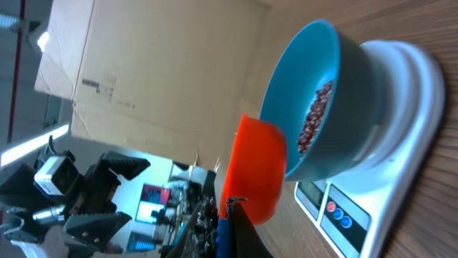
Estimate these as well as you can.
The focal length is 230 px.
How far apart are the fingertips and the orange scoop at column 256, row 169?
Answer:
~0.029 m
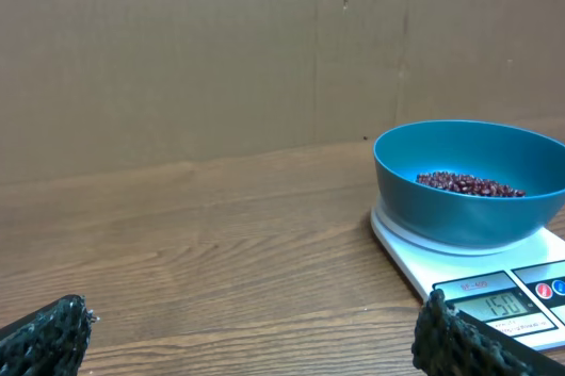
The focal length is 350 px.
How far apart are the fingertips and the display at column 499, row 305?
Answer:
~0.266 m
